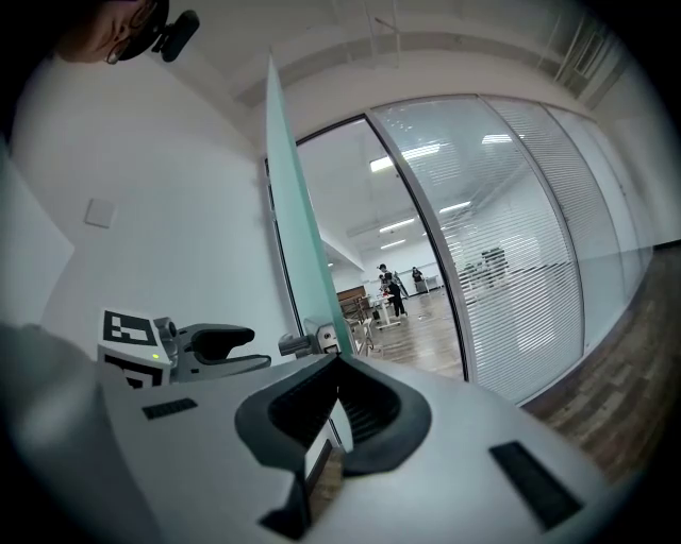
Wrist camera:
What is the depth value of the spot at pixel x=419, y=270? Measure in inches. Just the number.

154.7

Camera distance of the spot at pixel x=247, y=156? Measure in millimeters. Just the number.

980

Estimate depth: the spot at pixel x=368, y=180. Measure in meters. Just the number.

3.112

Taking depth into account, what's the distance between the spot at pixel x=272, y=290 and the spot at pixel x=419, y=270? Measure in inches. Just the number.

153.3

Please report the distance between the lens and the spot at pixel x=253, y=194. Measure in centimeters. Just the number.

98.6

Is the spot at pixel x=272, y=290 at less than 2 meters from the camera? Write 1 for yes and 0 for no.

1

